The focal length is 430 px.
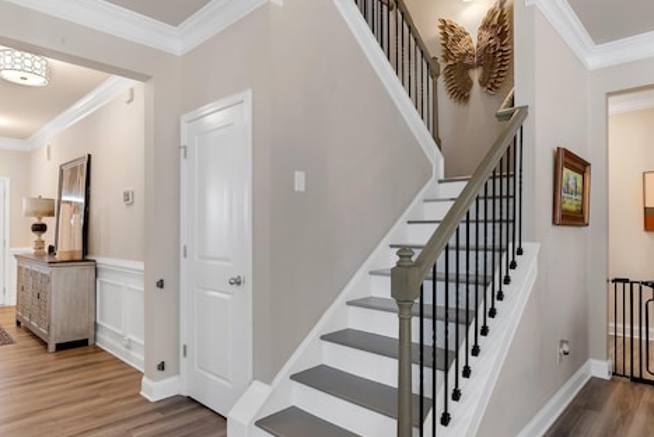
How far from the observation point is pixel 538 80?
2646 millimetres

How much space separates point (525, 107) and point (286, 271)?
5.72 feet

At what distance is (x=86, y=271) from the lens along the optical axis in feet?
15.2

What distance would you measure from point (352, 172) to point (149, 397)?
7.18 ft

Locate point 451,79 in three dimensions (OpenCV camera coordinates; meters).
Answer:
(1.33, -1.48, 4.59)

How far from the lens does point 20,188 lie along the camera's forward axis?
722 cm

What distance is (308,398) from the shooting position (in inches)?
95.1

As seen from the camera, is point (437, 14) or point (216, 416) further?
point (437, 14)

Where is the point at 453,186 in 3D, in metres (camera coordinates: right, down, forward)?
(1.07, -0.26, 3.63)

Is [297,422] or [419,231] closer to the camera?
[297,422]

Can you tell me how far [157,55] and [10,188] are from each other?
18.5ft

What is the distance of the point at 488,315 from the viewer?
7.23ft

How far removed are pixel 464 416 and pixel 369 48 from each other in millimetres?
2495

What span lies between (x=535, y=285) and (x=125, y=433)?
2.62 meters

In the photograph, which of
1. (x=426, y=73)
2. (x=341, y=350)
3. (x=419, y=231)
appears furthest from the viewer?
(x=426, y=73)

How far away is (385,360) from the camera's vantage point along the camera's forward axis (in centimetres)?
231

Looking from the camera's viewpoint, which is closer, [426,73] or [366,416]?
[366,416]

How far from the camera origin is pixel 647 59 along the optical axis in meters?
3.29

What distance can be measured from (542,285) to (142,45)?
10.2 ft

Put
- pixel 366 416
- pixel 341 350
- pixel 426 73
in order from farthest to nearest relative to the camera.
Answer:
pixel 426 73, pixel 341 350, pixel 366 416

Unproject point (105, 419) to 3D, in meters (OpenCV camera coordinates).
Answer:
(-1.45, 1.32, 2.79)

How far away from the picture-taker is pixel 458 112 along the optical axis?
4.56 metres

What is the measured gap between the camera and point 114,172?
4.44 meters
